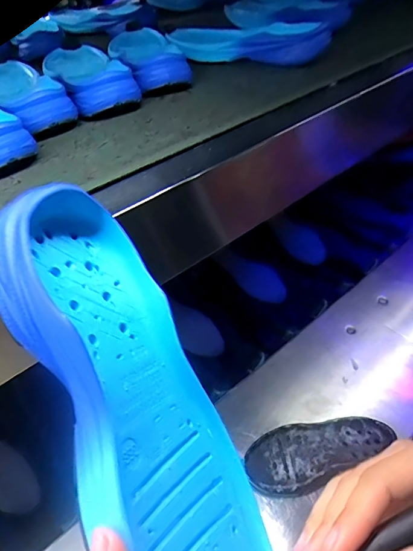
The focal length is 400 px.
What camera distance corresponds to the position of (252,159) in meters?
1.23

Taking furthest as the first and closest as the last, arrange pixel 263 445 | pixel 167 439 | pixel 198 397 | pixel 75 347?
pixel 263 445
pixel 198 397
pixel 167 439
pixel 75 347

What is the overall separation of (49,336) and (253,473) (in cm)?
44.9

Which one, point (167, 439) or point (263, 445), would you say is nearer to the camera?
point (167, 439)

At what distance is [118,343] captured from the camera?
225mm

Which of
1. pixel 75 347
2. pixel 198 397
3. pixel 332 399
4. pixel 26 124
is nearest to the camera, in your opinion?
pixel 75 347

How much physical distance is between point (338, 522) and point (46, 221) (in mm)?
209

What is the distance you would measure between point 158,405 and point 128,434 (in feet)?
0.09

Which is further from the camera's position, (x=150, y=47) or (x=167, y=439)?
(x=150, y=47)

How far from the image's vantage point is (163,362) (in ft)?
0.79

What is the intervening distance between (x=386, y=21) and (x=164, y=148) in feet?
1.77

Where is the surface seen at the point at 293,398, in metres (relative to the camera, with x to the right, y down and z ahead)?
(0.141, 0.200, 0.654)

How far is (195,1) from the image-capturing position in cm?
88.8

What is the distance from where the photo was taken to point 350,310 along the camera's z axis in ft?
2.67

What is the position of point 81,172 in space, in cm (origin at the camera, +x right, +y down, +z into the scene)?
(-11.5, -9.5, 37.1)

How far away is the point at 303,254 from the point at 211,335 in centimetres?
35.2

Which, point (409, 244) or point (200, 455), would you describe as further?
point (409, 244)

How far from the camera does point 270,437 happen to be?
581 mm

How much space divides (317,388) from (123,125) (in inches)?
19.65

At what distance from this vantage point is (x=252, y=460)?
556 millimetres

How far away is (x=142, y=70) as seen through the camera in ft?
1.61

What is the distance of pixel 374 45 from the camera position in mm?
716

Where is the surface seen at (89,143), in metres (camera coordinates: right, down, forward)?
(-0.123, -0.138, 0.420)
